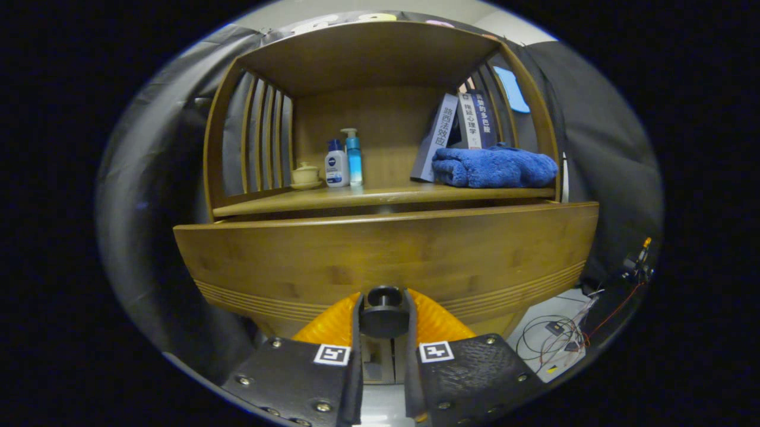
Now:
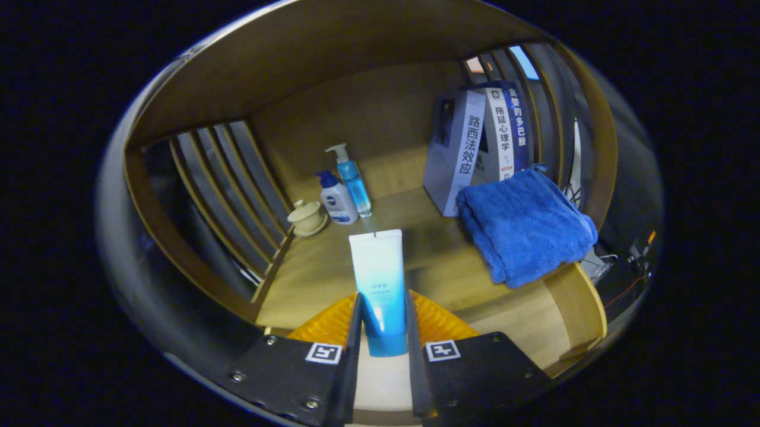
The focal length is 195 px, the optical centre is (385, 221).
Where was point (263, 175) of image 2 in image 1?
[287, 140]
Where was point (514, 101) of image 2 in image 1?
[479, 101]
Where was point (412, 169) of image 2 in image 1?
[403, 162]
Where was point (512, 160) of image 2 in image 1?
[479, 142]
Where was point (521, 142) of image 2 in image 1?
[486, 130]
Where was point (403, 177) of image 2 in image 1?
[394, 167]
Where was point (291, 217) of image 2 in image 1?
[293, 171]
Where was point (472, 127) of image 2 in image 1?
[446, 115]
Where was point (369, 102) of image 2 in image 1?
[383, 108]
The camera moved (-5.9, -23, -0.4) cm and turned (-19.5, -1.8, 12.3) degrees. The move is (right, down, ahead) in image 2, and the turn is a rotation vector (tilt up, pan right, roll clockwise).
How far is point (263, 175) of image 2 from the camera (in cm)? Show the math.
Same point in image 1: (287, 140)
Lens distortion: too large to triangulate
Estimated depth ≈ 38.7 cm
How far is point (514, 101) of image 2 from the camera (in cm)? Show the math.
Same point in image 1: (479, 101)
Lens distortion: too large to triangulate
Estimated depth ≈ 19.7 cm
